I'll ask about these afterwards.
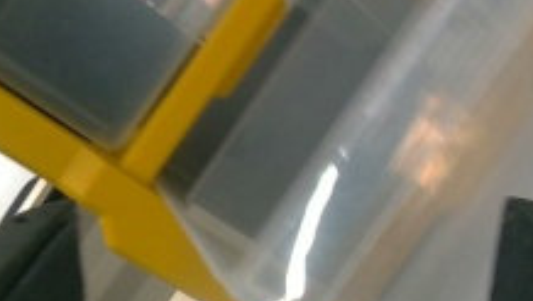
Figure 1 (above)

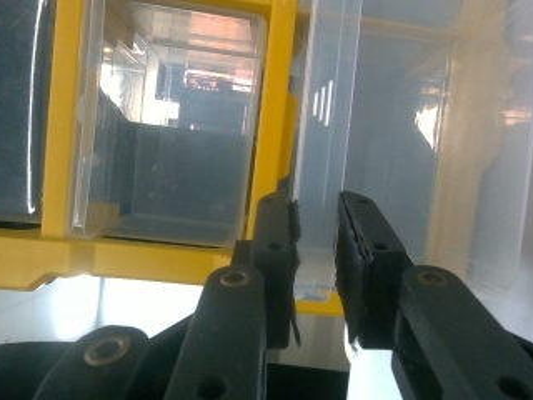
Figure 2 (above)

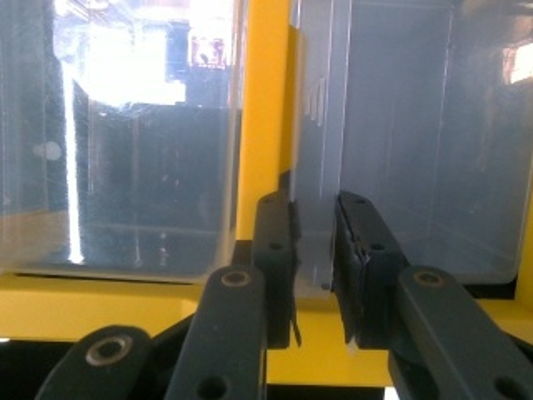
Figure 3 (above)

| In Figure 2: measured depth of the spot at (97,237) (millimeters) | 169 |
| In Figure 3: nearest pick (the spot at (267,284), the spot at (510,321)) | spot at (267,284) |
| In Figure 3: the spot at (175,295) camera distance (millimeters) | 90 |
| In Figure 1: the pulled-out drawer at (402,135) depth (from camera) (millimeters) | 103 |
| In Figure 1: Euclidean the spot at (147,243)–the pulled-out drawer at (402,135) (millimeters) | 101 |
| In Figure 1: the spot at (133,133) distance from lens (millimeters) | 177 |
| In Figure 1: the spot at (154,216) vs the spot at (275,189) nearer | spot at (154,216) |
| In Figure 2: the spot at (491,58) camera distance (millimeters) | 171 |
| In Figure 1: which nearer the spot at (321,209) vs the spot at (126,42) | spot at (321,209) |
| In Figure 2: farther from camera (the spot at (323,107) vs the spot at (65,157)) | spot at (65,157) |
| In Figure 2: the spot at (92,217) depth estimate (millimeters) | 166 |
